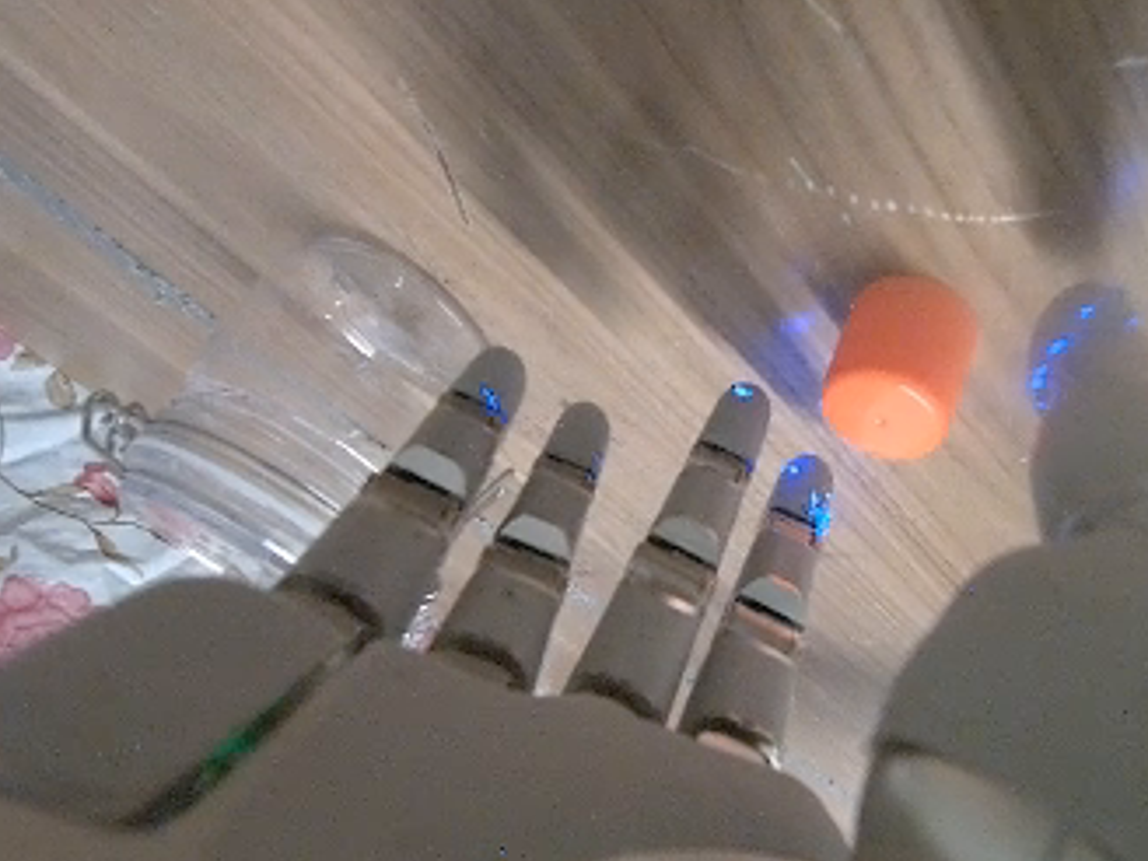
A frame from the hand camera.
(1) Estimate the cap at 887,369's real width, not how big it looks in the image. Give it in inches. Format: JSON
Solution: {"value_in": 1.0}
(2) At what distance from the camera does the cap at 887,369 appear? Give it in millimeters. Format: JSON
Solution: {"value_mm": 146}
